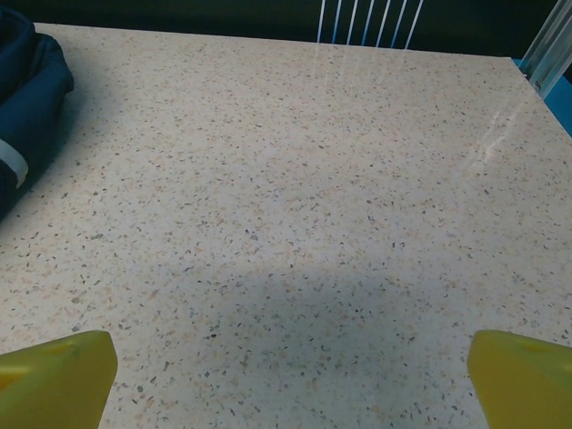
<question>Camera distance of point (281, 244)? In centimeters, please.</question>
<answer>Close to 23.6 cm.</answer>
<question>Pick the nearer of point (126, 133) and point (486, 28).</question>
<answer>I'd say point (126, 133).</answer>
<question>Depth-wise, how much farther is point (533, 202) than point (34, 249)? In centimeters, please.</question>
<answer>5.9 cm more distance.</answer>
<question>From this vantage point, how far off is point (211, 355)? In centimeters, please.</question>
<answer>It's about 18.8 cm away.</answer>
<question>what depth is point (102, 347) at
In centimeters, please.</question>
<answer>Point (102, 347) sits about 8.8 cm away.</answer>
